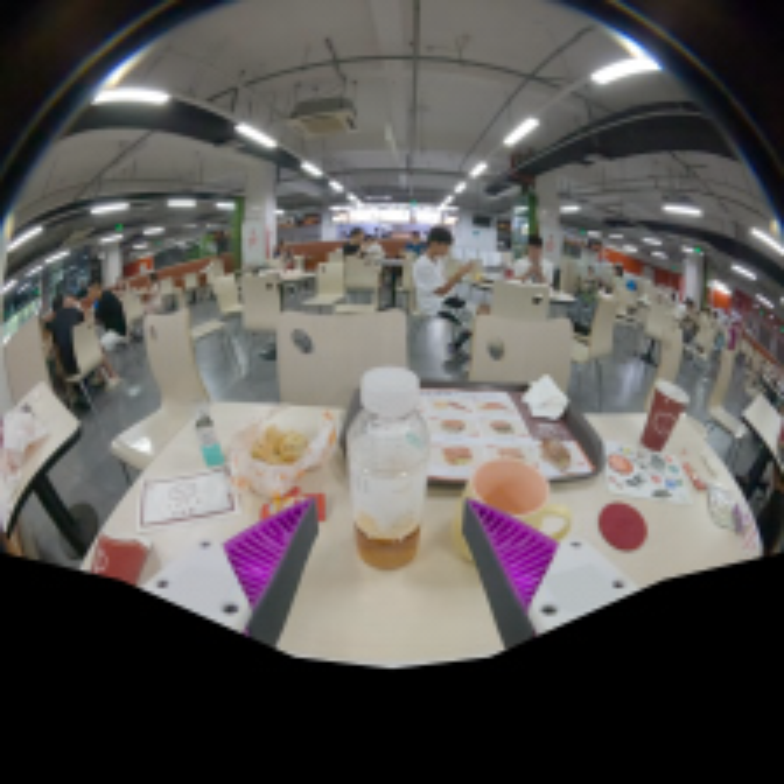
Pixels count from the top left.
Question: For the bottle located at (386,442), is its width over 7 centimeters?
Answer: no

Question: what is distance of the cup located at (516,488) to the camera
Answer: roughly 30.8 centimeters

Question: Out of the tray located at (582,428) and the bottle located at (386,442), which is closer in?
Answer: the bottle

Question: Estimate depth: the dark red disc.
Answer: roughly 29.1 centimeters

